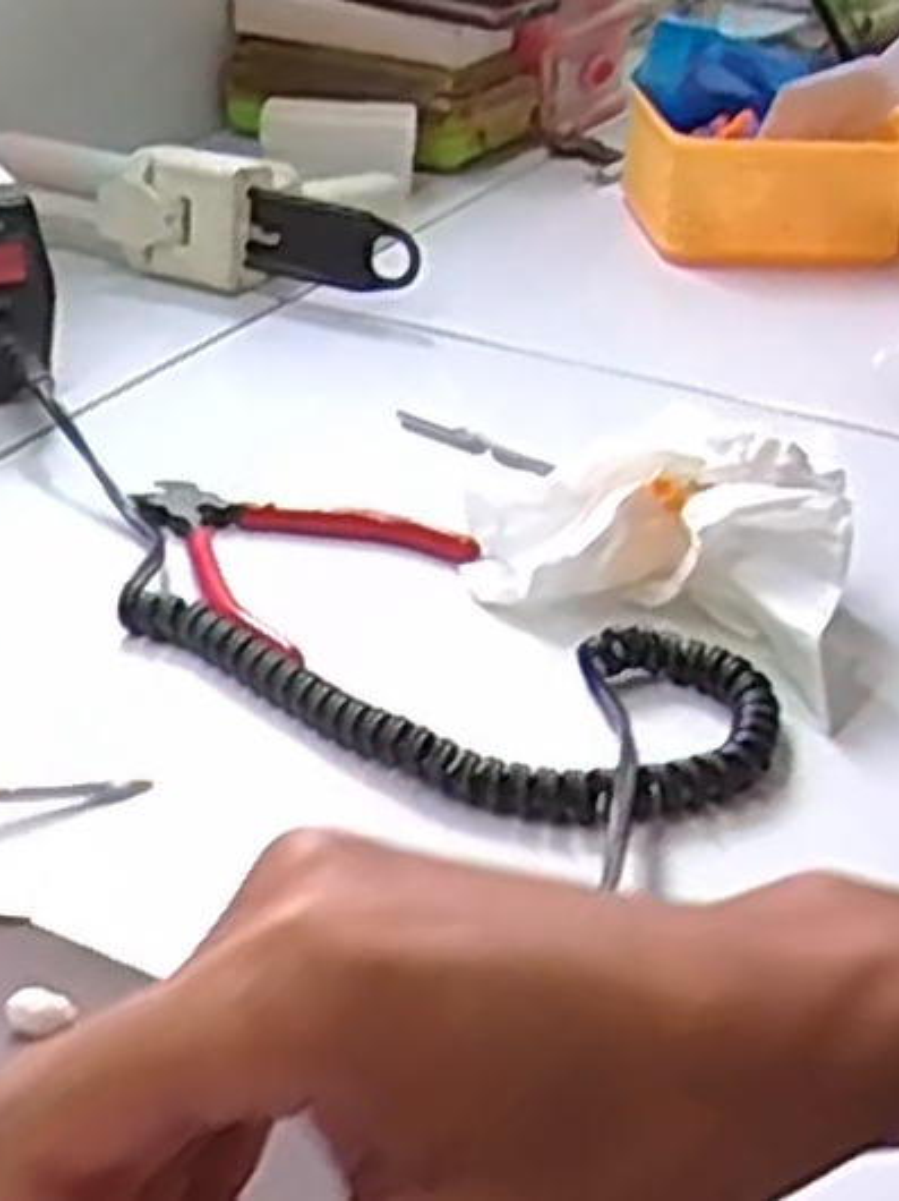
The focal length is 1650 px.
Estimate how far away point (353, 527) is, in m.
0.54
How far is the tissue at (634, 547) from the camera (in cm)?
53.2
